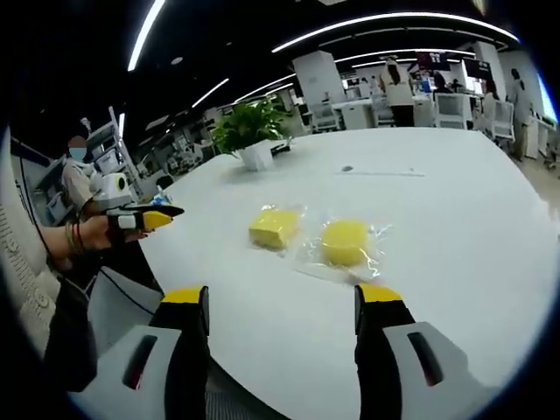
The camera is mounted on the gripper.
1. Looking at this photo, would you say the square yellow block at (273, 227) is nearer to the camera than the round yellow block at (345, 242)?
no
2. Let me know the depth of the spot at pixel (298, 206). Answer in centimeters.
That's 48.2 centimeters.
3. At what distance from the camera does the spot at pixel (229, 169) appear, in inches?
About 45.3 inches.
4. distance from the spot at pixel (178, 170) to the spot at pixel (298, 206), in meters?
I get 6.468 meters.
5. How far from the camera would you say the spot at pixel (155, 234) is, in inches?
Maybe 26.4 inches.
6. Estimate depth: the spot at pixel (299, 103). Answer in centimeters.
It's roughly 515.0 centimeters from the lens.
